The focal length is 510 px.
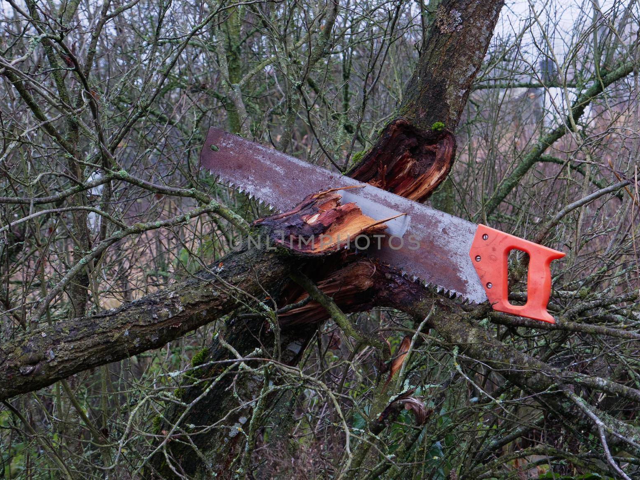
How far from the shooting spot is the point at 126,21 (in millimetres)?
7016

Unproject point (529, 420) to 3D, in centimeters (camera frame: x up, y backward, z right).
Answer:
(-128, -361, 149)

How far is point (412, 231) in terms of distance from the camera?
306cm

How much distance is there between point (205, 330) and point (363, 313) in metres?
2.58

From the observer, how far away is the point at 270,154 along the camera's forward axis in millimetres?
3436

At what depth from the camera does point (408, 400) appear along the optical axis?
2.49 meters

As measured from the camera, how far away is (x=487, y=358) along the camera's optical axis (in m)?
2.57

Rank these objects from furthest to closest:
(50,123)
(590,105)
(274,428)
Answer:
1. (590,105)
2. (274,428)
3. (50,123)

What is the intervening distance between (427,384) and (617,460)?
45.5 inches

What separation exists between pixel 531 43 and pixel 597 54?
845 millimetres

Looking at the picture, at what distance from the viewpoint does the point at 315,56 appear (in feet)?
14.6

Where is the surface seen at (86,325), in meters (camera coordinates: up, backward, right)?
(-0.37, -2.21, -1.01)

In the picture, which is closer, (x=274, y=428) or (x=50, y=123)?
(x=50, y=123)

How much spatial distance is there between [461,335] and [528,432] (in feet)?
4.83

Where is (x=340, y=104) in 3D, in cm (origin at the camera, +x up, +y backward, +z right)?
(202, -757, 30)

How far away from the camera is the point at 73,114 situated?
2803 millimetres

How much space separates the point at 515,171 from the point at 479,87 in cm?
121

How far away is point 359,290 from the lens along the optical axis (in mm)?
2936

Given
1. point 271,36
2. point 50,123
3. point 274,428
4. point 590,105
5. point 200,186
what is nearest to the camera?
point 50,123

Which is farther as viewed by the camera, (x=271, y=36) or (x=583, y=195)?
(x=271, y=36)

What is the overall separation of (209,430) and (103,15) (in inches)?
97.8

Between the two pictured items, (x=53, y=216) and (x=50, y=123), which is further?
(x=53, y=216)

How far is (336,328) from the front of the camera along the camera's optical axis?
4.50 meters
